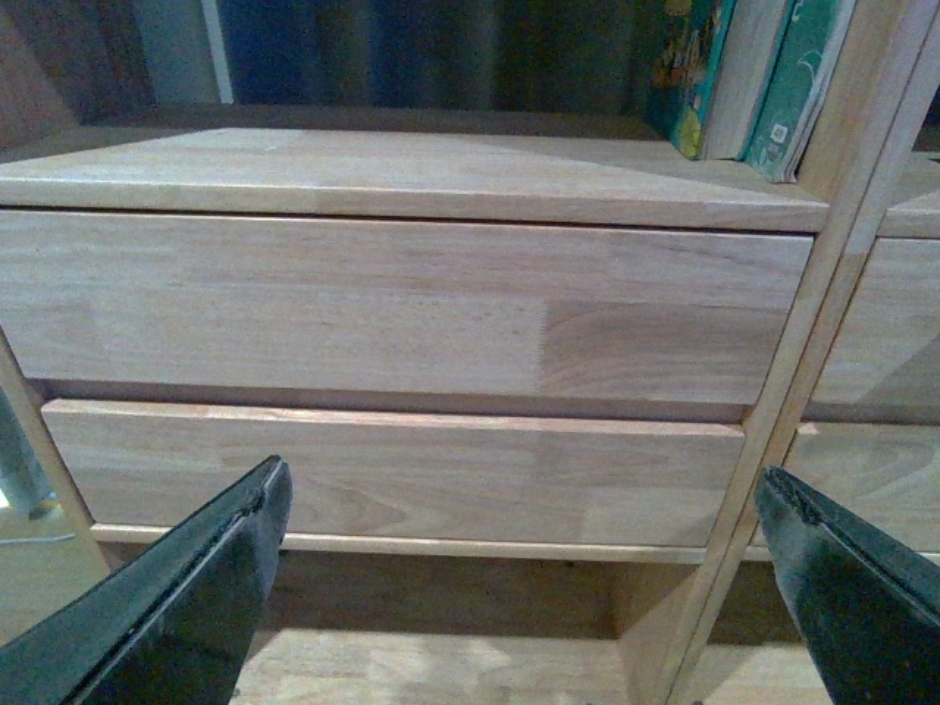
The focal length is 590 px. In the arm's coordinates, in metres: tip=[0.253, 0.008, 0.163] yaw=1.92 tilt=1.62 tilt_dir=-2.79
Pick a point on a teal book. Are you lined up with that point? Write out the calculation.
Teal book: at (735, 75)
Where the gripper would land if it went straight down: (507, 635)
Gap right in the picture ≈ 0.178 m
Gap up in the picture ≈ 0.376 m
Picture right, in the arm's axes = (cos(yaw), sin(yaw)) = (cos(1.92), sin(1.92)) = (-0.342, 0.940)
Picture up, in the arm's axes = (-sin(yaw), cos(yaw)) = (-0.940, -0.342)
Move = gap right * picture right + gap up * picture up = 0.178 * (-0.342, 0.940) + 0.376 * (-0.940, -0.342) = (-0.414, 0.039) m
Target = tip + move = (0.253, 0.008) + (-0.414, 0.039) = (-0.161, 0.047) m
Length of the move = sqrt((-0.414)^2 + 0.039^2) = 0.416 m
Lined up (within 0.02 m)? 0.416 >= 0.02, so no
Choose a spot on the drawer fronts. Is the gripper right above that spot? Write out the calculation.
Drawer fronts: at (395, 309)
Where the gripper would land if it went straight down: (507, 635)
Gap right in the picture ≈ -0.057 m
Gap up in the picture ≈ 0.300 m
Picture right, in the arm's axes = (cos(yaw), sin(yaw)) = (cos(1.92), sin(1.92)) = (-0.342, 0.940)
Picture up, in the arm's axes = (-sin(yaw), cos(yaw)) = (-0.940, -0.342)
Move = gap right * picture right + gap up * picture up = -0.057 * (-0.342, 0.940) + 0.300 * (-0.940, -0.342) = (-0.263, -0.156) m
Target = tip + move = (0.253, 0.008) + (-0.263, -0.156) = (-0.010, -0.148) m
Length of the move = sqrt((-0.263)^2 + (-0.156)^2) = 0.306 m
Lined up (within 0.02 m)? 0.306 >= 0.02, so no
